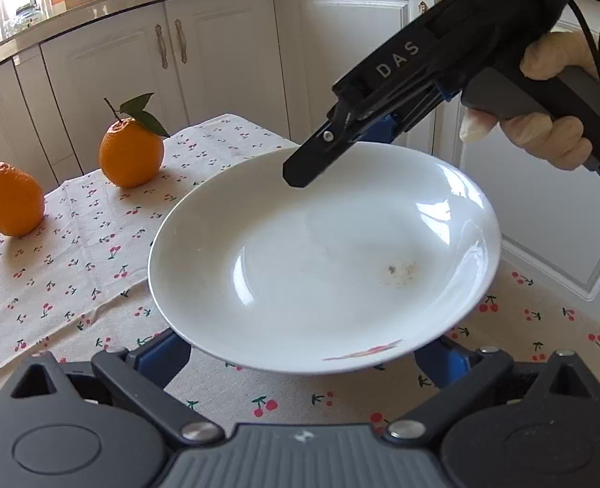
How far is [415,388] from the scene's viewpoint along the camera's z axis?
6.96 inches

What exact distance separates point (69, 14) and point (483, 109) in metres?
0.986

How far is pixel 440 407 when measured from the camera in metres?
0.066

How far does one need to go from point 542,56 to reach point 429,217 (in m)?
0.112

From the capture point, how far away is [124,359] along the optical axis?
0.092 m

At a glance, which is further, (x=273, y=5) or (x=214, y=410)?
(x=273, y=5)

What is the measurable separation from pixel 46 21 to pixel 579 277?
1.437 meters

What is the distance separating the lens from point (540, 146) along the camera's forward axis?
0.152 meters

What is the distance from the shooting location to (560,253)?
24.90 inches

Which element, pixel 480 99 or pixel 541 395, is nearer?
pixel 541 395

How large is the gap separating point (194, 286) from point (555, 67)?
215 mm

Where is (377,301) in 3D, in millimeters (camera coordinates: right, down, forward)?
(37, 28, 164)

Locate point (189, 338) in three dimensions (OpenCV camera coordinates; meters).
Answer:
(-0.039, 0.033, 0.118)

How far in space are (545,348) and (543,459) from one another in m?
0.179

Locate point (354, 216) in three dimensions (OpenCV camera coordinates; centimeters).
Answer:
(3.3, -1.6, 21.1)

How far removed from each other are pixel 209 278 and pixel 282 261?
0.132ft

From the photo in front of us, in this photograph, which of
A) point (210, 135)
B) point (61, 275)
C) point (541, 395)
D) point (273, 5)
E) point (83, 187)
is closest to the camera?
point (541, 395)

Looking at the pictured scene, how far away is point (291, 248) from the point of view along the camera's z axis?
194 mm

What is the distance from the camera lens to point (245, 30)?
3.249 feet

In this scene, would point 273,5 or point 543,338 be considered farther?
point 273,5

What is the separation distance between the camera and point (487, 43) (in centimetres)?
13.5

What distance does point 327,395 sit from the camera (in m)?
0.180

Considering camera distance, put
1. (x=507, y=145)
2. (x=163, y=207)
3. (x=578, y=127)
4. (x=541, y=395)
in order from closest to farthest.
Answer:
(x=541, y=395) → (x=578, y=127) → (x=163, y=207) → (x=507, y=145)
